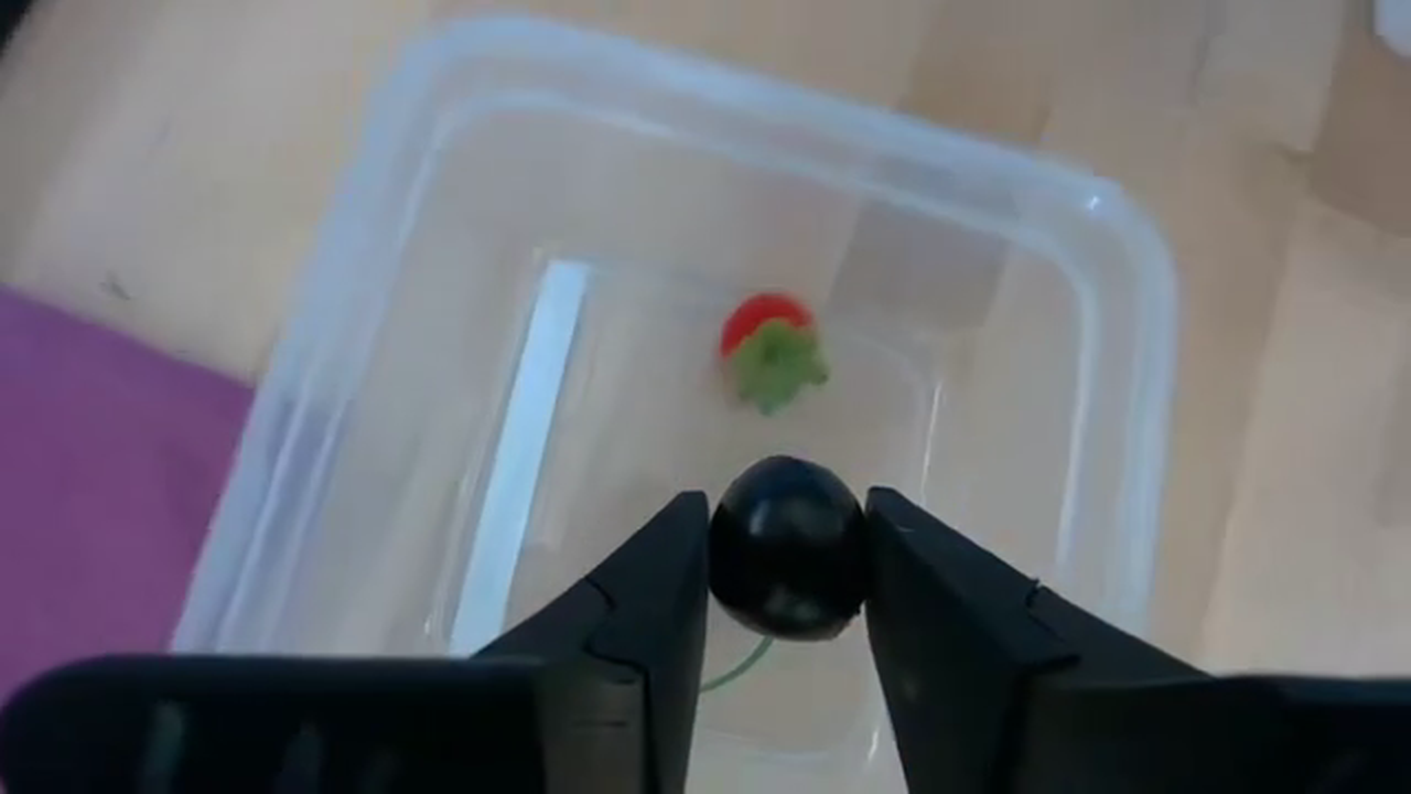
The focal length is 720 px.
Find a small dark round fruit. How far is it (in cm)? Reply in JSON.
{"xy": [788, 561], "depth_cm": 9.5}
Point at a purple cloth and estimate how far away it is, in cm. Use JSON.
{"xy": [91, 462], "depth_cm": 16.4}
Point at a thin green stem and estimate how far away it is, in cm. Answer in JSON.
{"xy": [746, 667], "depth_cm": 18.9}
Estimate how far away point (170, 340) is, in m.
0.184
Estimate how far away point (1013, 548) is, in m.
0.206
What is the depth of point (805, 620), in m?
0.096
